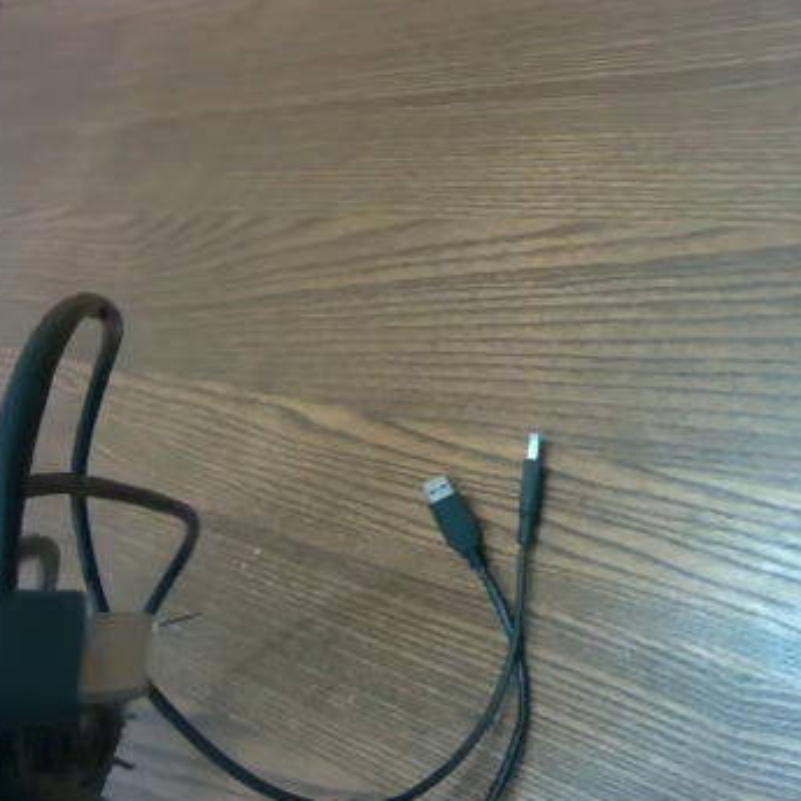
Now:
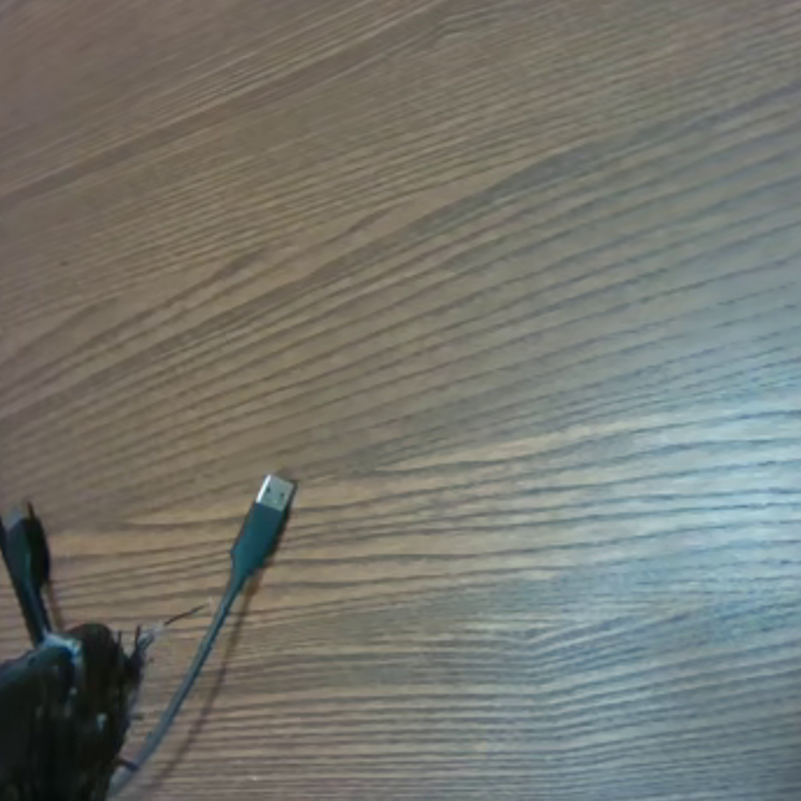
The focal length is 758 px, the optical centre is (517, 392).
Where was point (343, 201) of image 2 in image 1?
[693, 205]
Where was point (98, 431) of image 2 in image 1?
[393, 331]
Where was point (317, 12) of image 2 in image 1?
[725, 21]
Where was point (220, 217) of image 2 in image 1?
[567, 181]
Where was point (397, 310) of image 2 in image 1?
[713, 326]
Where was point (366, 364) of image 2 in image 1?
[665, 364]
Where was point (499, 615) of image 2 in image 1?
[718, 648]
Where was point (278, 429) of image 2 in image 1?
[559, 391]
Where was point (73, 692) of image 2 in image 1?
on the gripper
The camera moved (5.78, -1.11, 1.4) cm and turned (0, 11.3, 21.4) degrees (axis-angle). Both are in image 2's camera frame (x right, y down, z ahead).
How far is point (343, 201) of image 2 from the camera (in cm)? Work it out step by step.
Match in image 1: (693, 205)
Lens distortion: small
Without the rotation = (693, 205) rotated by (0, -11.3, -21.4) degrees = (465, 185)
Shift in x = 465 − 343 = 122 px
Pixels from centre = 465 − 517 = -52 px
Depth = (focal length × move right − pixels from centre × move ahead) / shift = (758 × 5.78 − (-52) × 1.4) / 122 = (4381.24 − (-72.8)) / 122 = 4454.04 / 122 = 36.5 cm
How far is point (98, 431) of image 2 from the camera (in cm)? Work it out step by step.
Match in image 1: (393, 331)
Lens distortion: small
Without the rotation = (393, 331) rotated by (0, -11.3, -21.4) degrees = (221, 409)
Shift in x = 221 − 98 = 123 px
Pixels from centre = 221 − 517 = -296 px
Depth = (focal length × move right − pixels from centre × move ahead) / shift = (758 × 5.78 − (-296) × 1.4) / 123 = (4381.24 − (-414.4)) / 123 = 4795.64 / 123 = 39.0 cm
